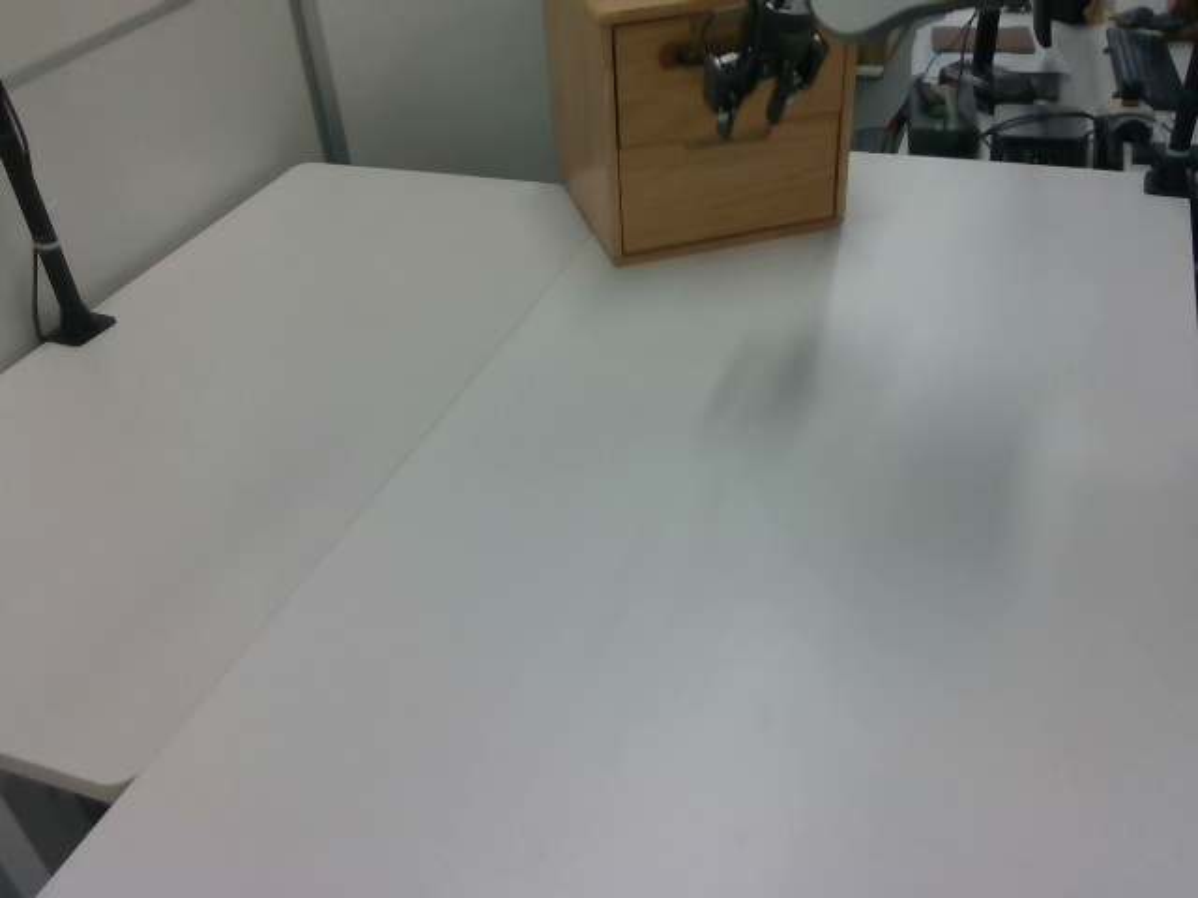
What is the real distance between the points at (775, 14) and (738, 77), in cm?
10.5
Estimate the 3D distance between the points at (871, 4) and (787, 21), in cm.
17.8
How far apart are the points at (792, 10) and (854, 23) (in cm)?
14.5
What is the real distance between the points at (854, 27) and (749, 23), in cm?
19.3
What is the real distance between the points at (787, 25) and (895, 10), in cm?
18.7
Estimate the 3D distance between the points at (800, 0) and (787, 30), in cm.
4.1
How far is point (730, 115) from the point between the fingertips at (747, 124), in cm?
5.0
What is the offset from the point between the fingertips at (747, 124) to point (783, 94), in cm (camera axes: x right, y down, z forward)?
3.6, -2.6, -2.7
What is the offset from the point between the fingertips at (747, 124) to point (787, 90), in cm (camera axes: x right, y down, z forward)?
3.8, -2.6, -3.8
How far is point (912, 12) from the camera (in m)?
0.964
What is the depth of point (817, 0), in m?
0.988
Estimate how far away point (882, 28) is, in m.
0.986
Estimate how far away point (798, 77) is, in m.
1.262
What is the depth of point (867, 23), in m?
0.981
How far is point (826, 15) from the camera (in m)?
0.992
